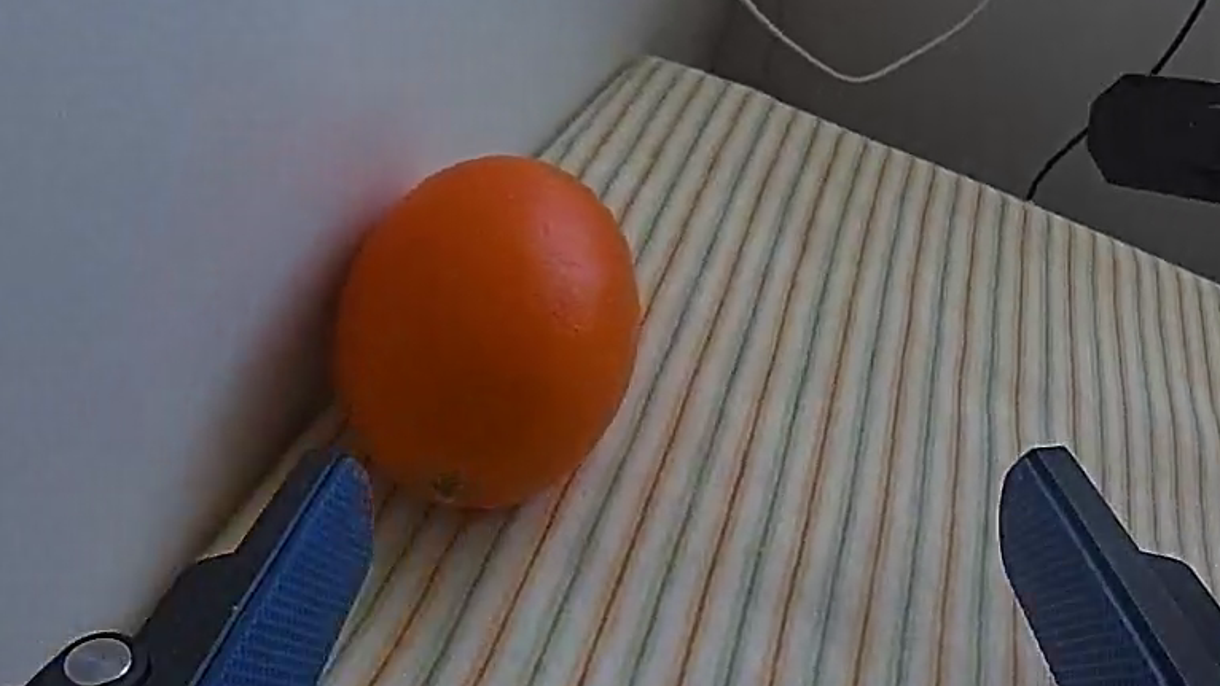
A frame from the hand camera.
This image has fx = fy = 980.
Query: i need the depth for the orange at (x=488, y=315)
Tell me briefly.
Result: The z-distance from the camera to the orange at (x=488, y=315) is 17.3 cm.
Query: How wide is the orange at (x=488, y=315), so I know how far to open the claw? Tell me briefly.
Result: A grasp on the orange at (x=488, y=315) requires a jaw opening of about 5.9 cm.
